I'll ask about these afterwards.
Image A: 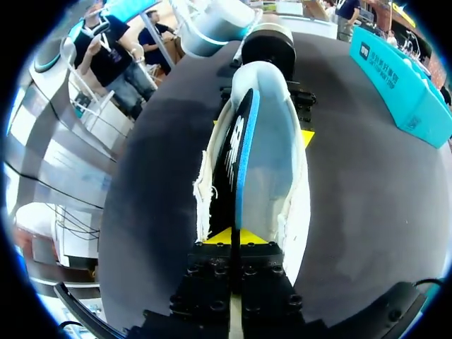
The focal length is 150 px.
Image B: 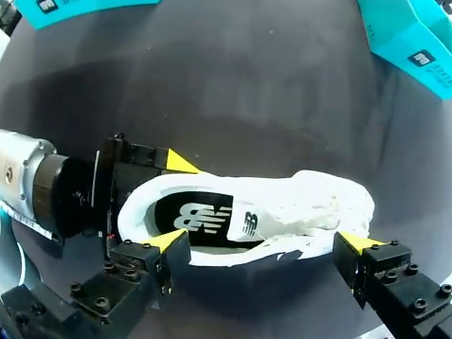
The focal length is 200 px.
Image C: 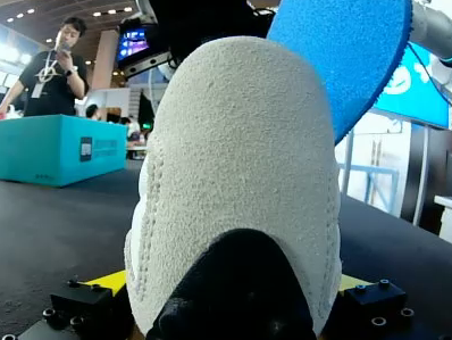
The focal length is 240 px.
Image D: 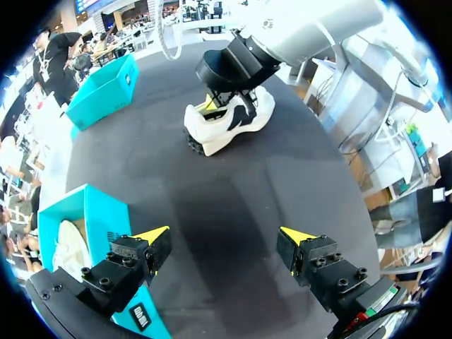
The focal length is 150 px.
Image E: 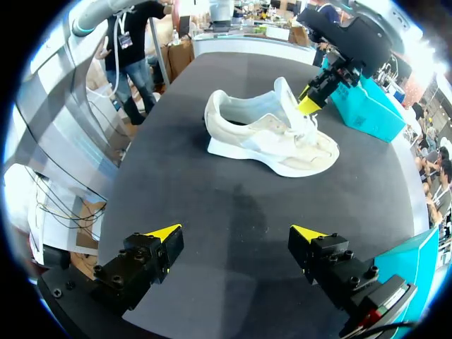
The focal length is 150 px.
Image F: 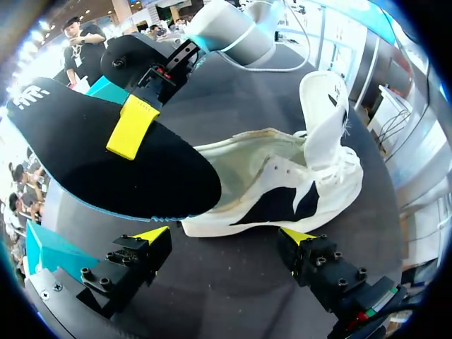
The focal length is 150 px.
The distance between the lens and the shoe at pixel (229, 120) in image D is 31.0 centimeters.
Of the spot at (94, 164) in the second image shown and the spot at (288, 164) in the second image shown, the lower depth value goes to the spot at (94, 164) in the second image shown.
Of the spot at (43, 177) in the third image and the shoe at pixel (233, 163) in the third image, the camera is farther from the spot at (43, 177) in the third image.
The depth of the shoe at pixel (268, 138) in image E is 23.7 centimeters.
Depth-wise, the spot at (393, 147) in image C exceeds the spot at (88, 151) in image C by 236.2 centimeters.
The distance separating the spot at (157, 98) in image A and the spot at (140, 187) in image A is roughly 25.9 centimeters.
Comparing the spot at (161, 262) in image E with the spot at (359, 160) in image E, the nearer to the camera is the spot at (161, 262) in image E.
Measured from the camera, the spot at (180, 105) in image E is 39.7 centimeters away.
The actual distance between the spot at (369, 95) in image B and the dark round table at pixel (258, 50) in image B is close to 20.9 centimeters.
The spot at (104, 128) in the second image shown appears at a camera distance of 23.4 centimeters.
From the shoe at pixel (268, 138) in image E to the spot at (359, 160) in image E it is 31.1 centimeters.
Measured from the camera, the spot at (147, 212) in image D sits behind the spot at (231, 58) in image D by 13.3 centimeters.
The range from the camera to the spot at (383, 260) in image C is 19.4 centimeters.
